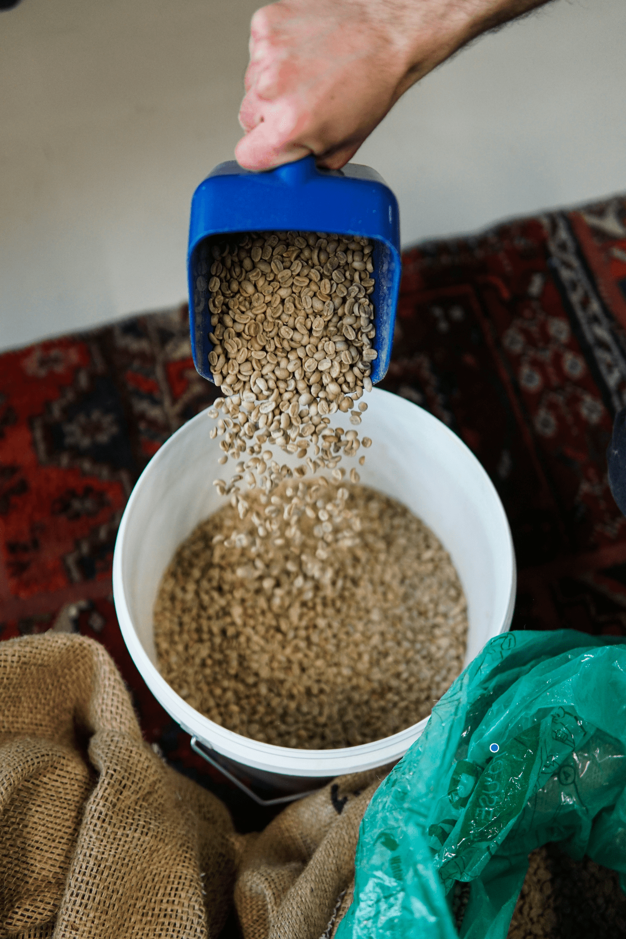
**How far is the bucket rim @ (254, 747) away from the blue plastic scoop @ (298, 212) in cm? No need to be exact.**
About 32 centimetres

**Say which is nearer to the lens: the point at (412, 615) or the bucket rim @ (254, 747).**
The bucket rim @ (254, 747)

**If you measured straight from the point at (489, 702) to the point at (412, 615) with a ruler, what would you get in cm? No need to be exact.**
About 20 centimetres

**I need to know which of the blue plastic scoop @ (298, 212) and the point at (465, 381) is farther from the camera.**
The point at (465, 381)

